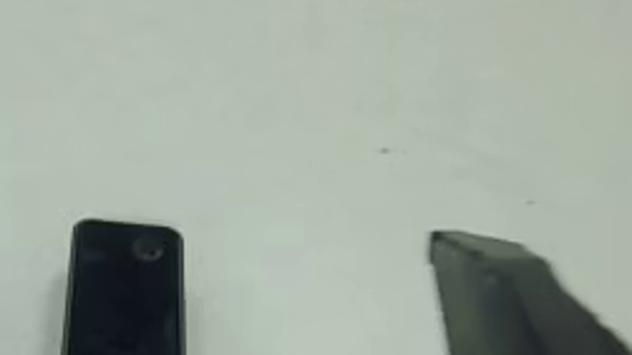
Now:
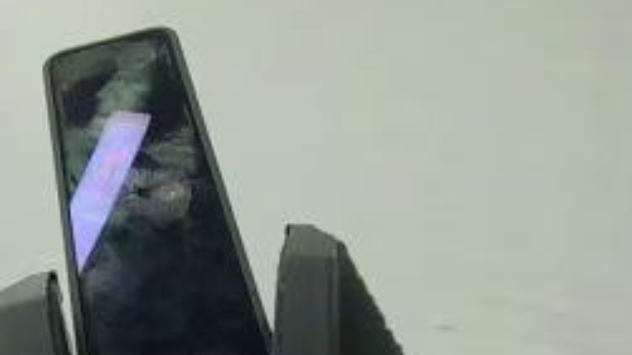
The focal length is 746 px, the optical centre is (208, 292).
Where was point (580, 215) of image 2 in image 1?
[524, 76]
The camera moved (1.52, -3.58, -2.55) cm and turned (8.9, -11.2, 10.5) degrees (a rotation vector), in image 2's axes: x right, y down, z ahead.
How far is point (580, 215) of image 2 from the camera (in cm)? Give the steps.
Same point in image 1: (524, 76)
Lens distortion: small
Without the rotation = (524, 76) rotated by (-8.9, 11.2, -10.5) degrees = (657, 111)
Disparity in y = 111 − 215 = -104 px
Pixels from centre = 111 − 292 = -181 px
Depth = (focal length × move down − pixels from centre × move ahead) / disparity = (746 × (-3.58) − (-181) × (-2.55)) / (-104) = (-2670.68 − 461.55) / (-104) = -3132.23 / (-104) = 30.1 cm
